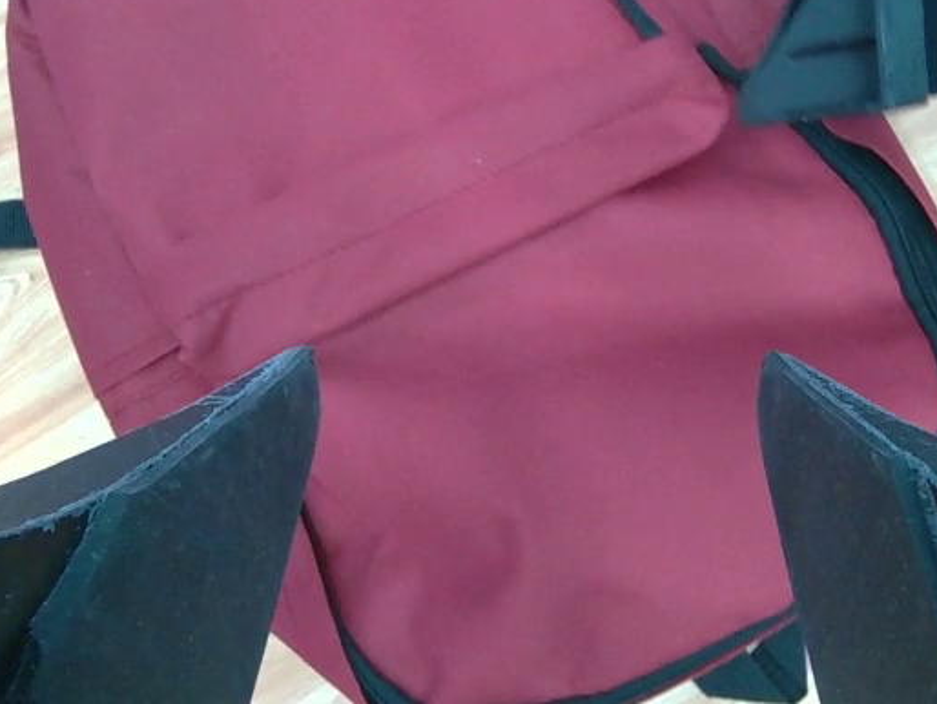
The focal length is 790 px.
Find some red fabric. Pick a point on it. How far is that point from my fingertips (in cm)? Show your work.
Where the fingertips would meet: pixel (537, 366), depth ≈ 14.9 cm
Red fabric: pixel (378, 157), depth ≈ 31.4 cm
Ahead = object depth - fingertip depth = 31.4 - 14.9 = 16.5 cm
Right of the fingertips ≈ -6.5 cm
Down from the fingertips ≈ -6.4 cm
Distance = √(ahead² + right² + down²) = √(16.5² + (-6.5)² + (-6.4)²) = 18.9 cm
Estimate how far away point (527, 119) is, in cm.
31.5
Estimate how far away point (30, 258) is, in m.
0.397
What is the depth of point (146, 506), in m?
0.083
